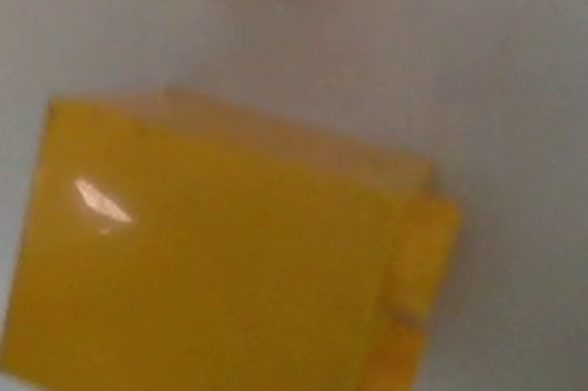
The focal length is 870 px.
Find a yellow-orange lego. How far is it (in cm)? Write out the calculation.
Position in the image: (231, 271)
Edge pixels: (24, 232), (422, 341)
Size in pixels = √((422 - 24)² + (341 - 232)²) = 413 px
True size ≈ 4.3 cm
Distance from the camera = focal length · true size / size in pixels = 870 · 4.3 / 413 = 9.1 cm
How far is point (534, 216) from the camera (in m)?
0.105
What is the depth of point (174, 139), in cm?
8.7
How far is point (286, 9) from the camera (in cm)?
11.4
